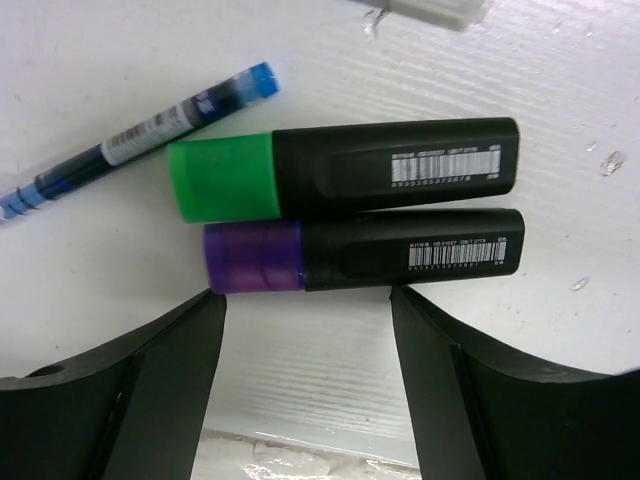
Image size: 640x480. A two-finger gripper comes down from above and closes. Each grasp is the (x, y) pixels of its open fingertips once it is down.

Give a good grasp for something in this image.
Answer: [[346, 82], [356, 302]]

